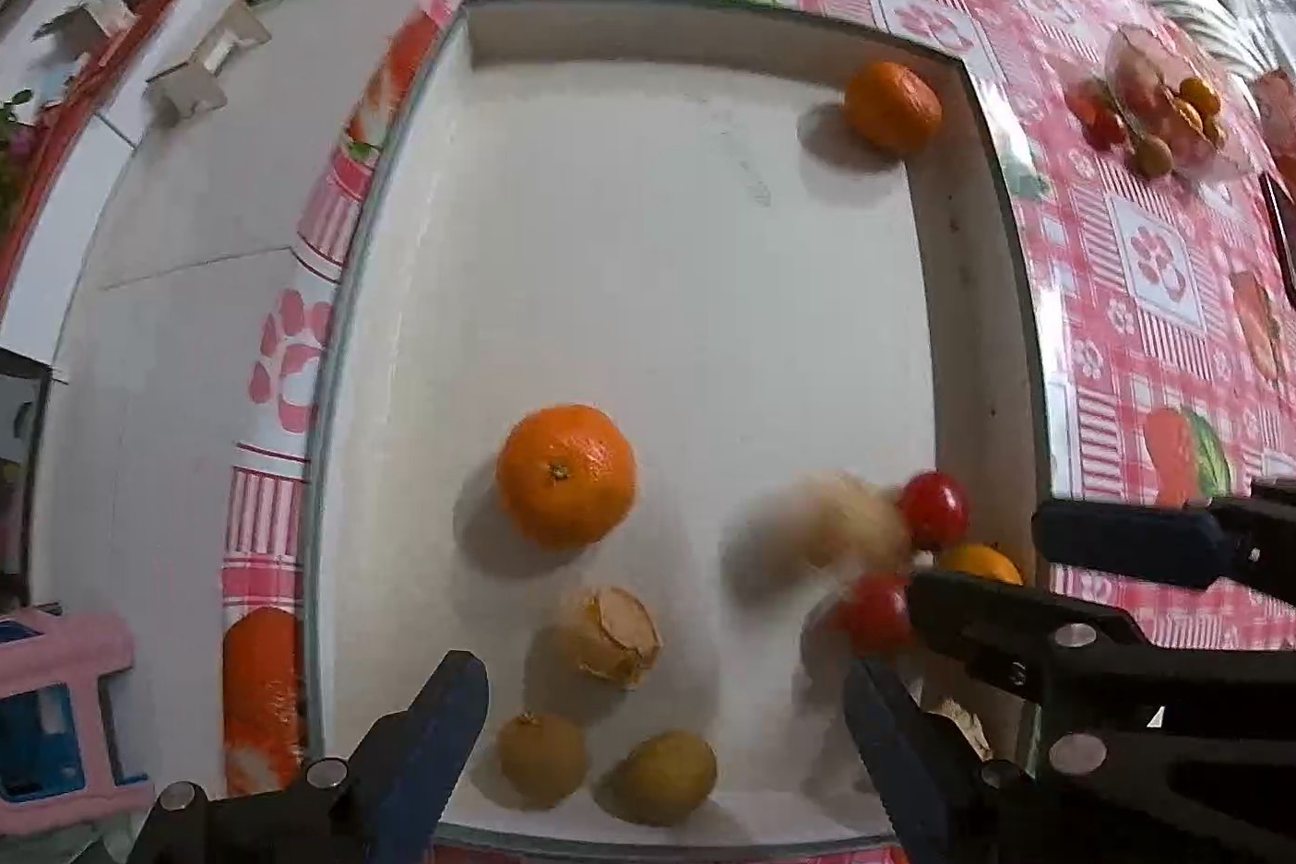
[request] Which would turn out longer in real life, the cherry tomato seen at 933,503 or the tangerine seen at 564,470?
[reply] tangerine
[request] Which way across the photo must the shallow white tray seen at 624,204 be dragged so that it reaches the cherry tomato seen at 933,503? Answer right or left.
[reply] right
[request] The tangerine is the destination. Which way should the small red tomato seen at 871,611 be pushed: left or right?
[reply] left
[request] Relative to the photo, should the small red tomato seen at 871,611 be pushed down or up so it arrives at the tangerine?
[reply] up
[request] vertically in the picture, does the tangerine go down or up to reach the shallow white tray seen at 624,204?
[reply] up
